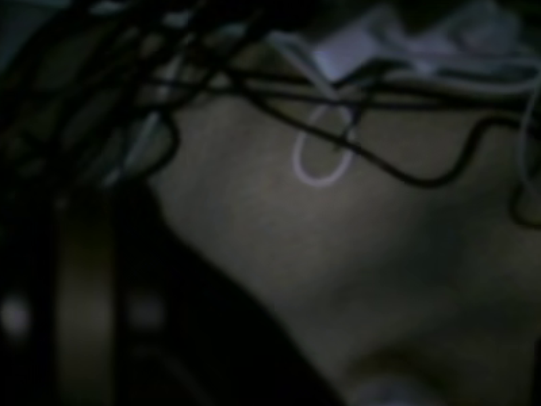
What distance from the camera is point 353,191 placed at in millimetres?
375

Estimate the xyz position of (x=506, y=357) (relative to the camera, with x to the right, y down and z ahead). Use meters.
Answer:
(0.121, 0.083, 0.422)

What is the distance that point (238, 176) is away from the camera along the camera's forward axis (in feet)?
1.19

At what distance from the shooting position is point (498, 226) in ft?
1.29

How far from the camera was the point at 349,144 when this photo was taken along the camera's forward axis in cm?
36.5

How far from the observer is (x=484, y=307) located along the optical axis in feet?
1.34

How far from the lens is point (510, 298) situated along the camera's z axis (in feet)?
1.34

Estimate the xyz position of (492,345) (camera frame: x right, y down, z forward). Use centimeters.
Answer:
(11.3, 7.6, 41.8)

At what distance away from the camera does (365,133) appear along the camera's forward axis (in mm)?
363

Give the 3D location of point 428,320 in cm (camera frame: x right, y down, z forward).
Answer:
(7.8, 6.1, 40.6)

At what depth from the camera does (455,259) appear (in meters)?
0.40

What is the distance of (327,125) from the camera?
0.36 meters
